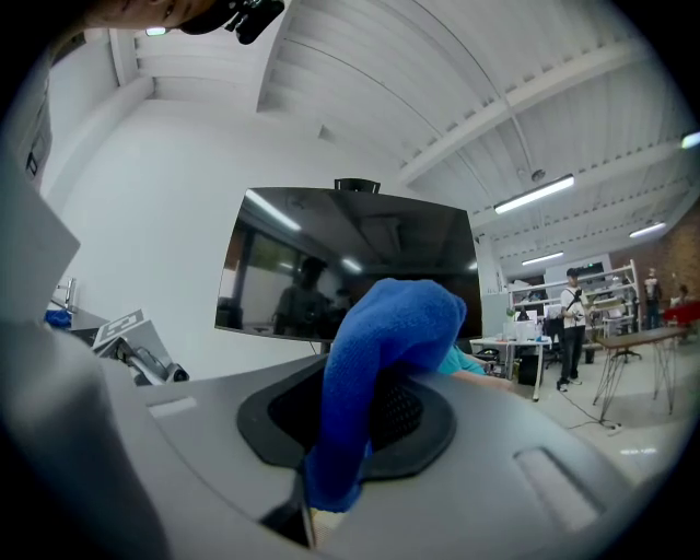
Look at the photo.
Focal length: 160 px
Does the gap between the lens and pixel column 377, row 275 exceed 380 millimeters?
yep
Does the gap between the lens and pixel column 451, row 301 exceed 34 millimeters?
yep
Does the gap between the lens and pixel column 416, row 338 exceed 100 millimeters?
nope
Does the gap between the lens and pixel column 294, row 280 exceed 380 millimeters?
yep
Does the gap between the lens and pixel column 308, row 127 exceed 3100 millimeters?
nope
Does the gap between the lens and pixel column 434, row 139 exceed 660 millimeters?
yep
